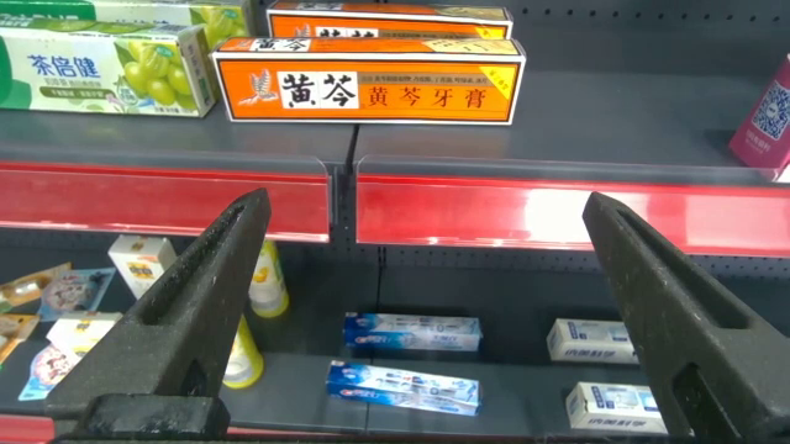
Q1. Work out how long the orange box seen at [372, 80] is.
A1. 18.8 centimeters

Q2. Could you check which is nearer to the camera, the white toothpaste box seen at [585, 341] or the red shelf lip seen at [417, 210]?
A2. the red shelf lip

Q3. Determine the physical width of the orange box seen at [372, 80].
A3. 5.0 centimeters

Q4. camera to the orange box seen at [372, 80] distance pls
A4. 25.3 centimeters

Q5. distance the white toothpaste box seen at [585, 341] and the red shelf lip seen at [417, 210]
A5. 46.1 centimeters

